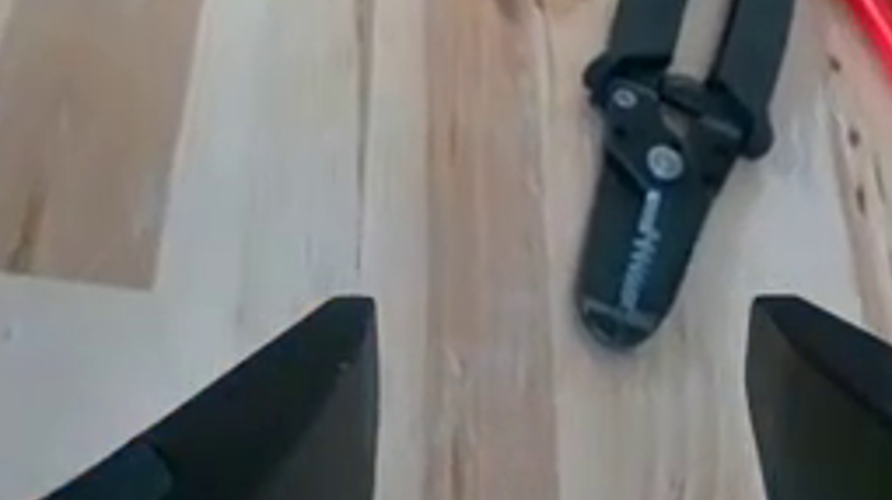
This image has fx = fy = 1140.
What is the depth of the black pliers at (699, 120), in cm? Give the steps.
True size ≈ 4.8 cm
Edges: (591, 103), (771, 132)
Apparent size = √((771 - 591)² + (132 - 103)²) = 182 px
Distance from the camera = focal length × true size / apparent size = 1140 × 4.8 / 182 = 30.1 cm
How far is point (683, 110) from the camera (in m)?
0.294
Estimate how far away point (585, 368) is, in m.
0.251
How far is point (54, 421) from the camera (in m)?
0.216
